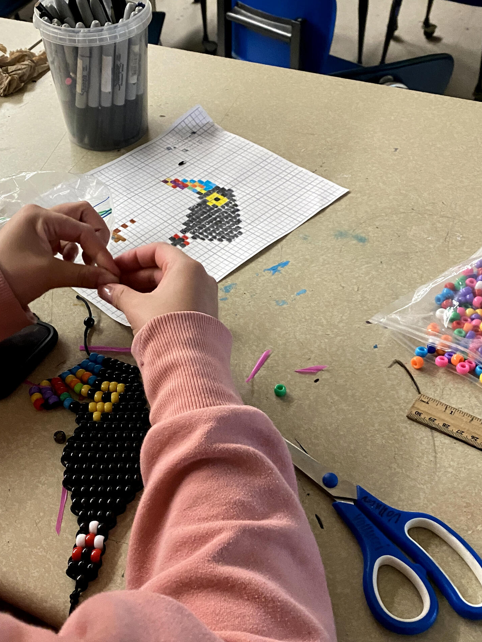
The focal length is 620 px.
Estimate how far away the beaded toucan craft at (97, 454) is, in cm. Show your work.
Edge pixels: (79, 295), (69, 613)
Real size ~ 29.5 cm
Apparent size = sqrt((79 - 69)**2 + (613 - 295)**2) = 318 px
Depth = focal length * real size / apparent size = 620 * 29.5 / 318 = 57.5 cm
